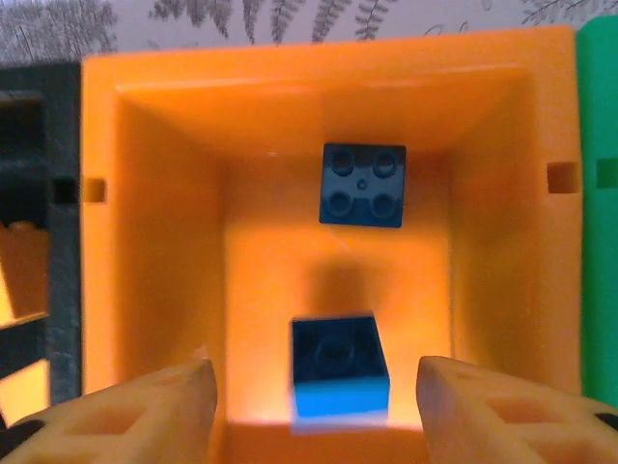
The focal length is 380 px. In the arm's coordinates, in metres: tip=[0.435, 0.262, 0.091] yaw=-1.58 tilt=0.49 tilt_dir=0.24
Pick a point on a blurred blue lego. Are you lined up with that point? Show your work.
Blurred blue lego: at (340, 371)
Going straight down, the gripper lands at: (327, 343)
Offset right in the image ≈ 0.004 m
Offset up in the image ≈ -0.007 m
Image right, in the arm's axes = (cos(yaw), sin(yaw)) = (cos(-1.58), sin(-1.58)) = (-0.009, -1.000)
Image up, in the arm's axes = (-sin(yaw), cos(yaw)) = (1.000, -0.009)
Move = offset right * image right + offset up * image up = 0.004 * (-0.009, -1.000) + (-0.007) * (1.000, -0.009) = (-0.007, -0.004) m
Goal = tip + move = (0.435, 0.262) + (-0.007, -0.004) = (0.428, 0.258) m
Distance to move = sqrt((-0.007)^2 + (-0.004)^2) = 0.008 m
Lined up (within 0.02 m)? 0.008 < 0.02, so yes
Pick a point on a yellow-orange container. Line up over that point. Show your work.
Yellow-orange container: at (155, 193)
Going straight down, the gripper lands at: (327, 343)
Offset right in the image ≈ -0.049 m
Offset up in the image ≈ 0.049 m
Image right, in the arm's axes = (cos(yaw), sin(yaw)) = (cos(-1.58), sin(-1.58)) = (-0.009, -1.000)
Image up, in the arm's axes = (-sin(yaw), cos(yaw)) = (1.000, -0.009)
Move = offset right * image right + offset up * image up = -0.049 * (-0.009, -1.000) + 0.049 * (1.000, -0.009) = (0.049, 0.049) m
Goal = tip + move = (0.435, 0.262) + (0.049, 0.049) = (0.484, 0.311) m
Distance to move = sqrt(0.049^2 + 0.049^2) = 0.069 m
Lined up already (within 0.02 m)? 0.069 >= 0.02, so no
